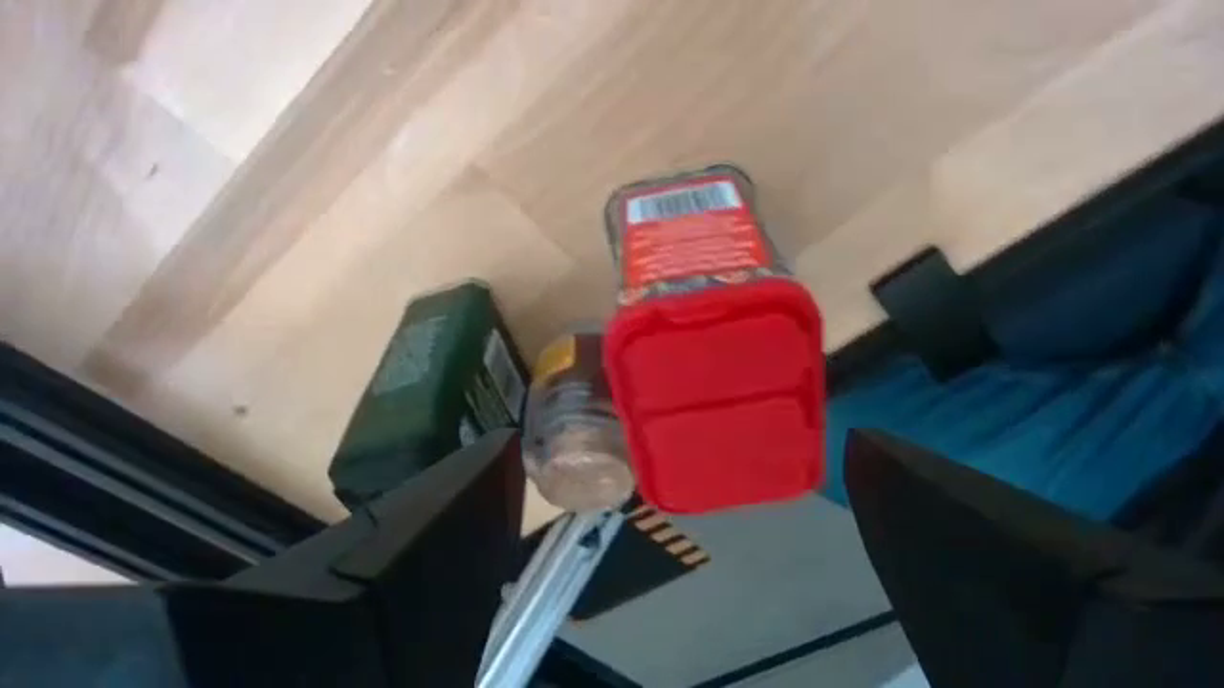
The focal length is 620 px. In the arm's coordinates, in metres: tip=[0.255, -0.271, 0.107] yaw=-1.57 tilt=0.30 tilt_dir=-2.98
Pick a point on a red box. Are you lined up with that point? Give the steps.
Red box: at (714, 373)
Where the gripper would land: (657, 352)
Offset right in the picture ≈ 0.013 m
Offset up in the picture ≈ -0.005 m
Picture right, in the arm's axes = (cos(yaw), sin(yaw)) = (cos(-1.57), sin(-1.57)) = (0.001, -1.000)
Picture up, in the arm's axes = (-sin(yaw), cos(yaw)) = (1.000, 0.001)
Move = offset right × picture right + offset up × picture up = 0.013 × (0.001, -1.000) + (-0.005) × (1.000, 0.001) = (-0.005, -0.013) m
New position = tip + move = (0.255, -0.271) + (-0.005, -0.013) = (0.250, -0.284) m
Length of the move = √((-0.005)² + (-0.013)²) = 0.014 m
Lined up (within 0.02 m)? 0.014 < 0.02, so yes
